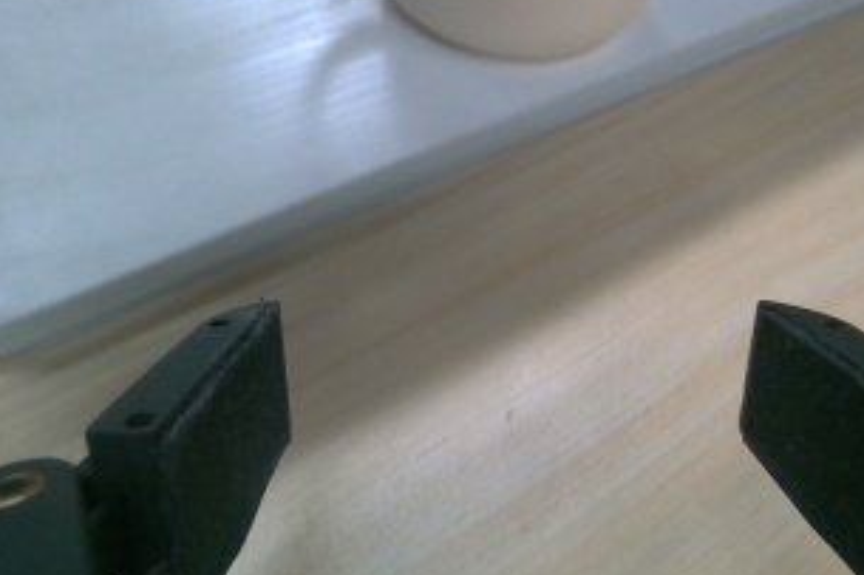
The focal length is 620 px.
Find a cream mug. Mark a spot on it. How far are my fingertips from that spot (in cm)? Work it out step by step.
Where the fingertips would meet: at (505, 338), depth ≈ 11.4 cm
Cream mug: at (539, 7), depth ≈ 16.3 cm
Forward = object depth - fingertip depth = 16.3 - 11.4 = 4.9 cm
Right of the fingertips ≈ 1.3 cm
Down from the fingertips ≈ -8.5 cm
Straight-line distance = sqrt(forward^2 + right^2 + down^2) = sqrt(4.9^2 + 1.3^2 + (-8.5)^2) = 9.9 cm
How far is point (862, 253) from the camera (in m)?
0.174
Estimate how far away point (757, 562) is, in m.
0.123
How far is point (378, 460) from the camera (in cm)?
12.8
